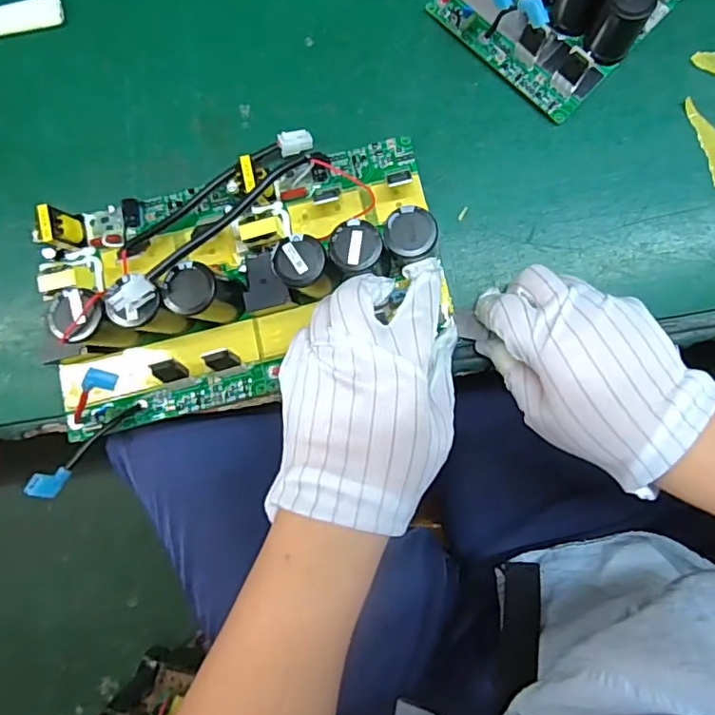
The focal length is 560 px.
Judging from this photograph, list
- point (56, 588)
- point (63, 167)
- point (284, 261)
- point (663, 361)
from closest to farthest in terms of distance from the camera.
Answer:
point (663, 361) → point (284, 261) → point (63, 167) → point (56, 588)

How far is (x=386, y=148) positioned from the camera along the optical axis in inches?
13.70

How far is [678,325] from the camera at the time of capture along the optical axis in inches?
12.78

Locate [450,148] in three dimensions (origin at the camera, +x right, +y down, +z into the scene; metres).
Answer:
(0.061, -0.138, 0.344)

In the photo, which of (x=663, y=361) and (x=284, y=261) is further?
(x=284, y=261)

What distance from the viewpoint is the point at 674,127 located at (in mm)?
321

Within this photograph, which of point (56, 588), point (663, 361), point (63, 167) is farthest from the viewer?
point (56, 588)

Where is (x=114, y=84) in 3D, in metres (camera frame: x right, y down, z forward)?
(-0.164, -0.189, 0.380)

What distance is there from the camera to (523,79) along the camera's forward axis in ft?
1.08

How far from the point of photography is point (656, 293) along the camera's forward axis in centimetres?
32.6

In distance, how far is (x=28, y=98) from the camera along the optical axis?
388 mm

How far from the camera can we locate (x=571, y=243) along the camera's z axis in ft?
1.10

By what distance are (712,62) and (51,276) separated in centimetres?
43.9

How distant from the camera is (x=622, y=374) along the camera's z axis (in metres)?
0.26

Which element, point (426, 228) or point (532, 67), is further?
point (532, 67)

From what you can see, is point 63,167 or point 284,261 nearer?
point 284,261

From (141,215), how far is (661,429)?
0.33m

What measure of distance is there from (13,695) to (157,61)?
1221mm

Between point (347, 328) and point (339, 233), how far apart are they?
0.06 m

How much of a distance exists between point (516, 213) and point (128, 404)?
26.6cm

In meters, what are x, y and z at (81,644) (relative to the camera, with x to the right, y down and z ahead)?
(-0.483, 0.497, 1.187)

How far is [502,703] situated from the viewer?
0.35m

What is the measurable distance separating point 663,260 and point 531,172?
10.0 cm
